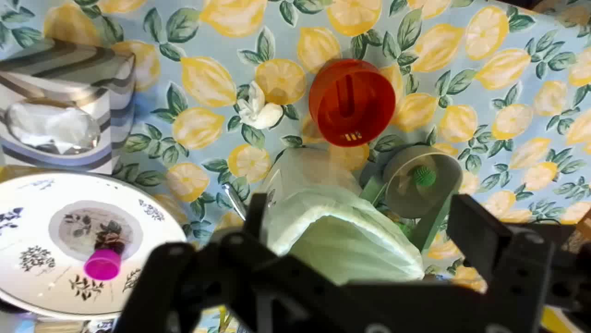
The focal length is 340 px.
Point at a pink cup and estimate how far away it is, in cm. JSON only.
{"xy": [103, 262], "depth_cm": 60.9}
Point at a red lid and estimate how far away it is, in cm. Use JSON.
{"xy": [352, 101], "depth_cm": 54.6}
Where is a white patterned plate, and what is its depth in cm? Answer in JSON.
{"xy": [68, 211], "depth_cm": 57.6}
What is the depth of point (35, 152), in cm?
37.9
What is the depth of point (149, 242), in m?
0.638
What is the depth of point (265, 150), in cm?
58.4
